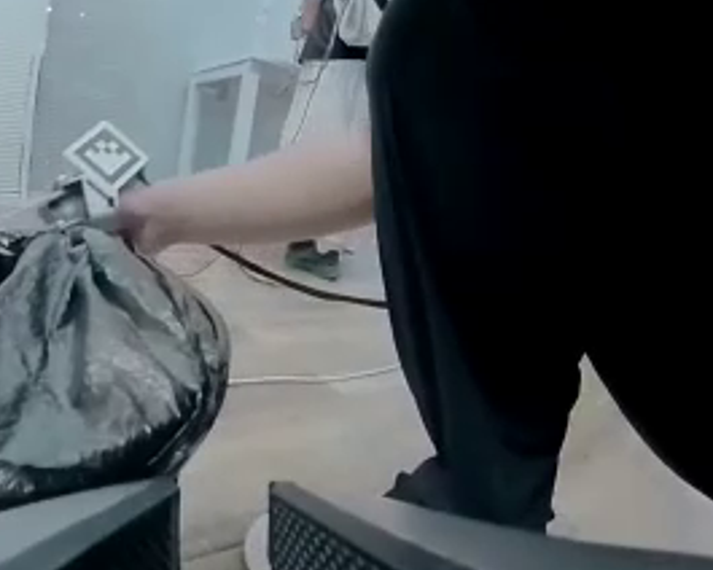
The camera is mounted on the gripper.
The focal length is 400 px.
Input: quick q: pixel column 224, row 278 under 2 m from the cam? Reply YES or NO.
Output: YES
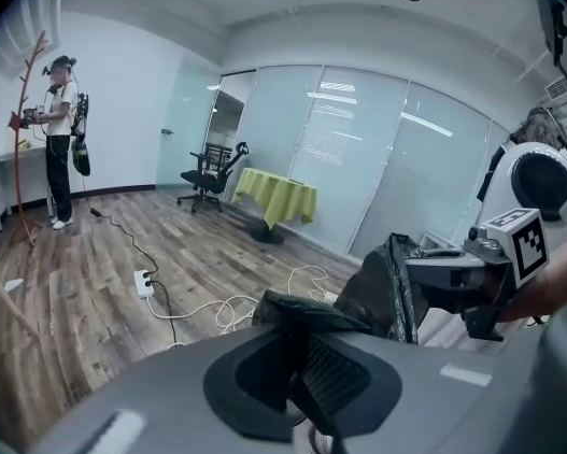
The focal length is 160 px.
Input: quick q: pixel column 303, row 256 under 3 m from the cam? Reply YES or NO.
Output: YES
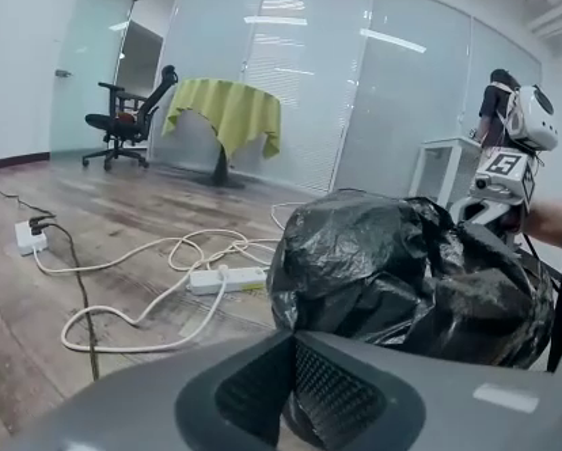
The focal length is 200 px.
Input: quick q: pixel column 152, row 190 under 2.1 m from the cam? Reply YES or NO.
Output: YES
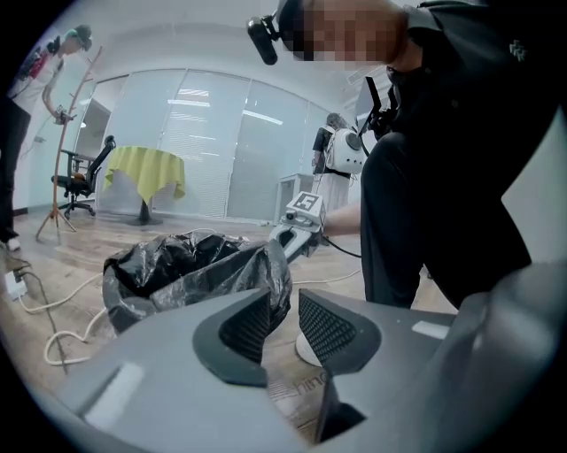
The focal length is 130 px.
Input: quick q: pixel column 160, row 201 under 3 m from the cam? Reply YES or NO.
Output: YES
